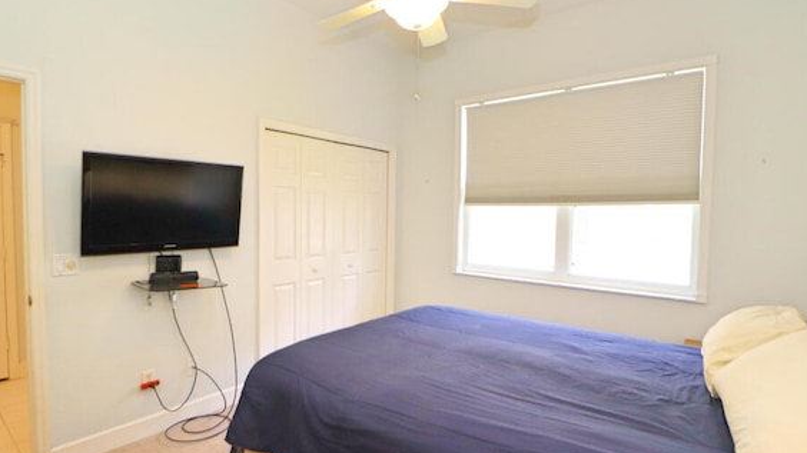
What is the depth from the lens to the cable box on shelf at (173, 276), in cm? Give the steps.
Opposite edges: (148, 279), (199, 276)
True span across the line of sight ≈ 30.8 cm
Apparent span = √((199 − 148)² + (279 − 276)²) = 51 px
Focal length ≈ 440 px
Depth = focal length × true span ÷ apparent span = 440 × 30.8 ÷ 51 = 265.7 cm
